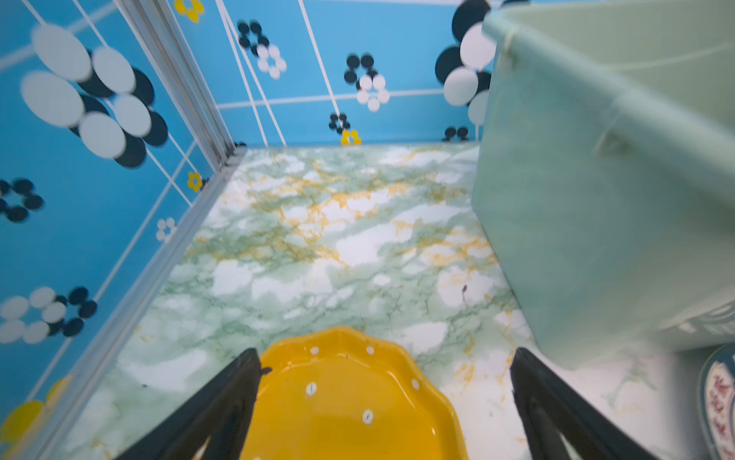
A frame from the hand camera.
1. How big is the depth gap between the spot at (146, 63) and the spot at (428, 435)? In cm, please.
16.9cm.
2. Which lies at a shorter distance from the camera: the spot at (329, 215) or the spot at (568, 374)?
The spot at (568, 374).
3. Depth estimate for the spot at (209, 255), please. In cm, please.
30.1cm.
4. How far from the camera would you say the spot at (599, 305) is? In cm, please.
16.1cm.
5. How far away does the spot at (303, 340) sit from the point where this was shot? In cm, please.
21.2cm.
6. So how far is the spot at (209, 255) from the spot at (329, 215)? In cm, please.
14.5cm.
